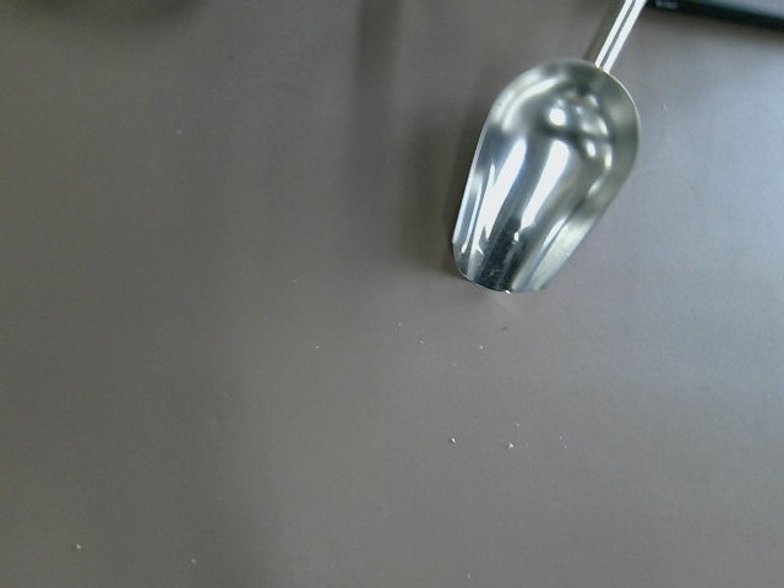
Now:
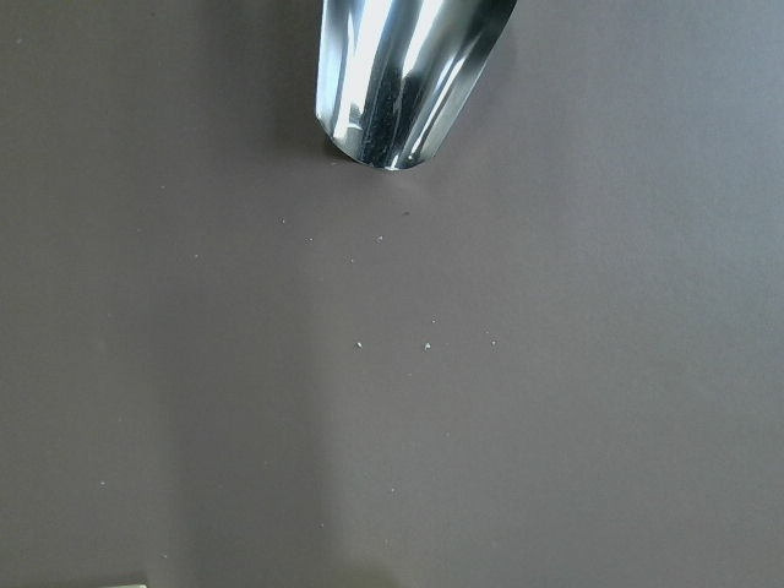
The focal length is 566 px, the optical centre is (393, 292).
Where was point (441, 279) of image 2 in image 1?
[527, 388]
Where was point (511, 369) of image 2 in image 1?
[576, 471]
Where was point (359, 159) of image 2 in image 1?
[474, 281]
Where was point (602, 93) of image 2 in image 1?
[662, 250]
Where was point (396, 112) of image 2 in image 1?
[511, 250]
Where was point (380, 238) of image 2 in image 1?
[480, 347]
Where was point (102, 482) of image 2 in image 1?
[195, 557]
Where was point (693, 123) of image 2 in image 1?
[726, 282]
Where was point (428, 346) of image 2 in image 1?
[511, 445]
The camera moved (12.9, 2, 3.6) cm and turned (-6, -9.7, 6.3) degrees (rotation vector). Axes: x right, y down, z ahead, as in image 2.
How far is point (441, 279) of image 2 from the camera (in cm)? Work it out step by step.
Match in image 1: (527, 388)
Lens distortion: small
Corrected for the turn = (527, 388) rotated by (6, 9.7, -6.3) degrees = (638, 310)
Disparity in x = 638 − 441 = 197 px
Pixels from centre = 638 − 393 = 245 px
Depth = (focal length × move right − pixels from centre × move ahead) / disparity = (566 × 12.9 − 245 × 3.6) / 197 = (7301.4 − 882) / 197 = 6419.4 / 197 = 32.6 cm
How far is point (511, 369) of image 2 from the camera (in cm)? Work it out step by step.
Match in image 1: (576, 471)
Lens distortion: small
Corrected for the turn = (576, 471) rotated by (6, 9.7, -6.3) degrees = (699, 391)
Disparity in x = 699 − 511 = 188 px
Pixels from centre = 699 − 393 = 306 px
Depth = (focal length × move right − pixels from centre × move ahead) / disparity = (566 × 12.9 − 306 × 3.6) / 188 = (7301.4 − 1101.6) / 188 = 6199.8 / 188 = 33.0 cm
